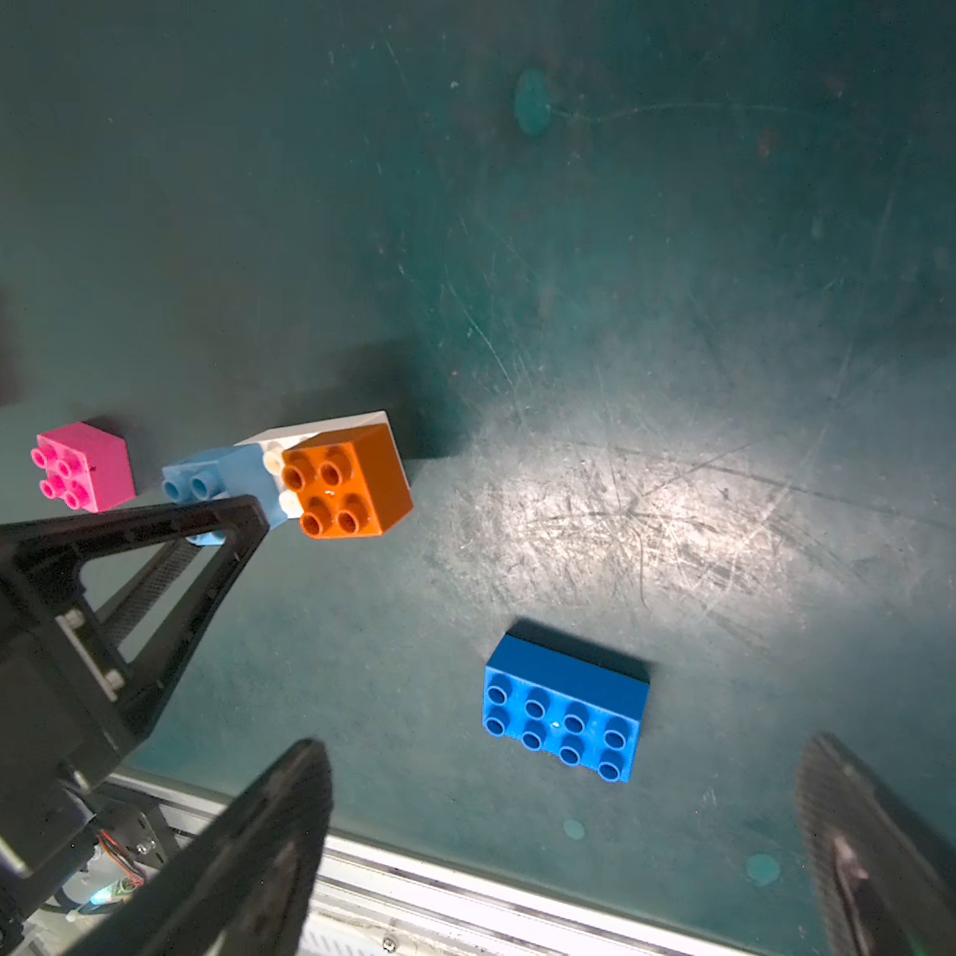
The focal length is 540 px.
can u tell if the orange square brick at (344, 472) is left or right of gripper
Left

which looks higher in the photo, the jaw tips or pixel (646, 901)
The jaw tips

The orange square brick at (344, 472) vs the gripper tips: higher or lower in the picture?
Higher

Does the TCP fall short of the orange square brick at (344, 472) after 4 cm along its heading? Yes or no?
Yes

